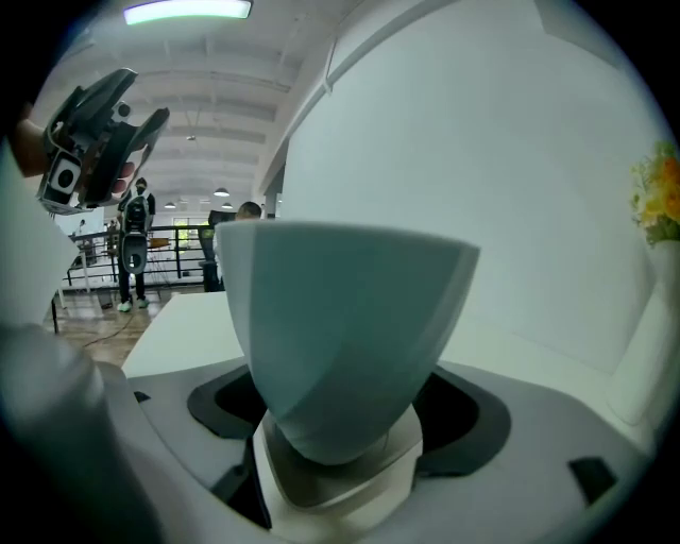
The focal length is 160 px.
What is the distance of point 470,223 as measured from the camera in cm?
32.7

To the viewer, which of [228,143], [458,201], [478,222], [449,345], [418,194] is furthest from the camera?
[228,143]

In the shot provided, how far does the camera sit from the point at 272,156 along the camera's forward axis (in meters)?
2.320

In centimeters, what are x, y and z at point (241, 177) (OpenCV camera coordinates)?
(-306.1, -296.2, 399.4)

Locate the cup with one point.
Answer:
(341, 341)

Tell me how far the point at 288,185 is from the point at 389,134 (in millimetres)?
1448

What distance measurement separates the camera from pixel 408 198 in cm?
47.0

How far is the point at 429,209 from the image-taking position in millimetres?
416

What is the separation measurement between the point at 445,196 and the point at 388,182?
0.233 metres

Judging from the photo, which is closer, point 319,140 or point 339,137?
point 339,137

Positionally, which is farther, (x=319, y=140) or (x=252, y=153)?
(x=252, y=153)

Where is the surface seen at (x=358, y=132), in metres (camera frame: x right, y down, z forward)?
(0.082, -0.698, 0.630)

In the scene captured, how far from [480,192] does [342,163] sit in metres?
0.698

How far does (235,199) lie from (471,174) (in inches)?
231.22

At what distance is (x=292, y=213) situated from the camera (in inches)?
58.48

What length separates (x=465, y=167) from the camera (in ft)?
1.007

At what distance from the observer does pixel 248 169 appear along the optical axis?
153.34 inches

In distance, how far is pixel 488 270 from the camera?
0.298 m
